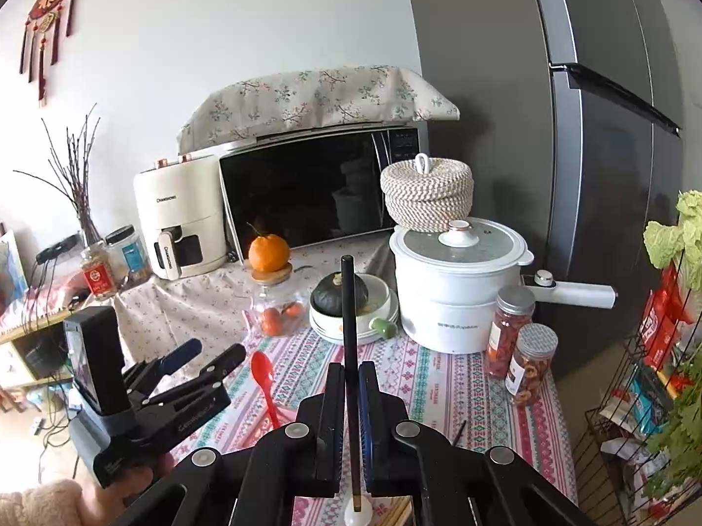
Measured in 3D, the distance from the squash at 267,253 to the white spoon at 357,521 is 0.459 m.
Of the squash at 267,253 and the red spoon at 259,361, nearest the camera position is the red spoon.
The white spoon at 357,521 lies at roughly 0.279 m from the camera.
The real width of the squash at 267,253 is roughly 0.079 m.
